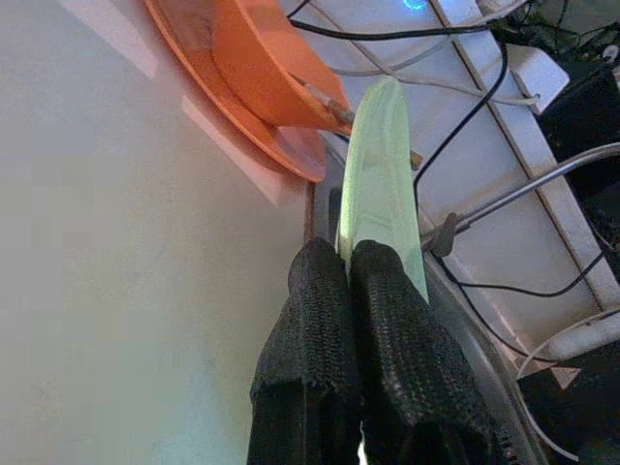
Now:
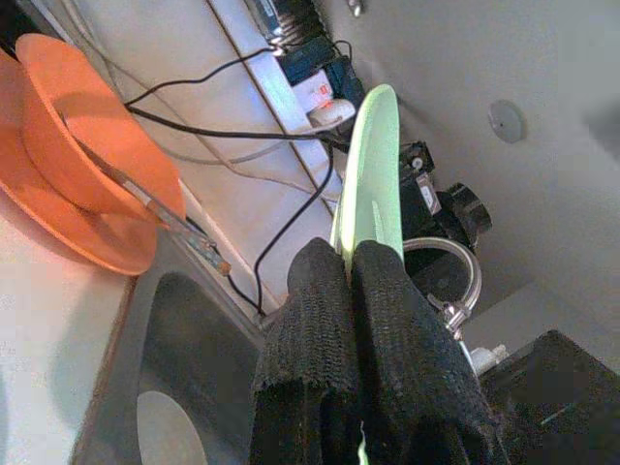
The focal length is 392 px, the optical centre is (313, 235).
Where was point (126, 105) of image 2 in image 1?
[288, 17]
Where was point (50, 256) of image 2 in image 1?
[249, 163]
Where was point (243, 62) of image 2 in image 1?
out of view
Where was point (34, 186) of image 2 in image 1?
[228, 100]
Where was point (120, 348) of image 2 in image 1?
hidden
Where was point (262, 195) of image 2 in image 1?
[422, 104]
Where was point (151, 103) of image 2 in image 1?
[308, 12]
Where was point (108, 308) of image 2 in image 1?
[297, 212]
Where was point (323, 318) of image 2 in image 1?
on the gripper
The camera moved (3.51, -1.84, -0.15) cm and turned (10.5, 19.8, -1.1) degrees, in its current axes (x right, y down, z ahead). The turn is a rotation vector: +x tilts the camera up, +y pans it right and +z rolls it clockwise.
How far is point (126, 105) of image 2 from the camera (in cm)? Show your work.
Same point in image 1: (288, 17)
Lens distortion: small
Without the rotation = (288, 17) rotated by (-10.5, -19.8, 1.1) degrees = (155, 89)
Shift in x = 155 - 126 = 29 px
Pixels from centre = 155 - 313 = -158 px
Depth = (focal length * move right - pixels from centre * move ahead) / shift = (392 * 3.51 - (-158) * (-0.15)) / 29 = (1375.92 - 23.7) / 29 = 1352.22 / 29 = 46.6 cm
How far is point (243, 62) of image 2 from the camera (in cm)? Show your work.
Same point in image 1: out of view, so can't triangulate
Depth by eye ~ 51.6 cm
